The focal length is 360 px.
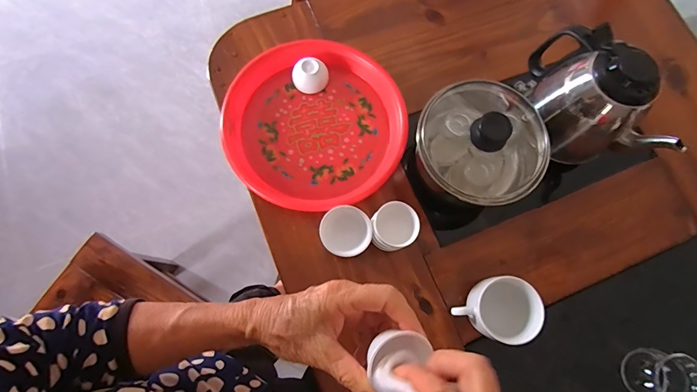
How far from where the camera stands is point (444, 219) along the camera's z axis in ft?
1.872

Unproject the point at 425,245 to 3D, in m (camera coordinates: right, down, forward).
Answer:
(0.106, 0.068, 0.496)

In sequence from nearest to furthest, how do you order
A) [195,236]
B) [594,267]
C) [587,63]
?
1. [587,63]
2. [594,267]
3. [195,236]

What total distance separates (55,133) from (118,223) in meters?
0.413

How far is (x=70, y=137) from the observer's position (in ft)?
4.182

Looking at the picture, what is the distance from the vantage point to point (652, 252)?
50.9 centimetres

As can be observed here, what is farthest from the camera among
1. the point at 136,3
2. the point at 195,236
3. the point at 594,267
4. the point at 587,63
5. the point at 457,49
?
the point at 136,3

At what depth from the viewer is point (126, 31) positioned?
1411 millimetres

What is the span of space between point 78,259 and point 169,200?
451 mm

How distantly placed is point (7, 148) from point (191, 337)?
144.1 cm

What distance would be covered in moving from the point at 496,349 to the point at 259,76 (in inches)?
19.63

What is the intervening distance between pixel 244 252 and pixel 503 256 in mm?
921

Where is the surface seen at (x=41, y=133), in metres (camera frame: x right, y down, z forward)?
(-1.070, -0.216, 1.255)

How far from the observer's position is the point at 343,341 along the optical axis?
300mm

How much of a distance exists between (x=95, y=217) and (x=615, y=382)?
1414 mm

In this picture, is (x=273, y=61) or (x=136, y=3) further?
(x=136, y=3)

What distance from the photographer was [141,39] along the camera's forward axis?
4.712ft

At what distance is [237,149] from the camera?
19.78 inches

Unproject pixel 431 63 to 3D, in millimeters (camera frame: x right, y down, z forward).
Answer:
(133, -212, 581)

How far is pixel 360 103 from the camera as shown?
54.5cm

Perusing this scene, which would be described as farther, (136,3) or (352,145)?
(136,3)

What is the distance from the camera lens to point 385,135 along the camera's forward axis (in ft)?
1.745

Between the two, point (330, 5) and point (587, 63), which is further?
point (330, 5)
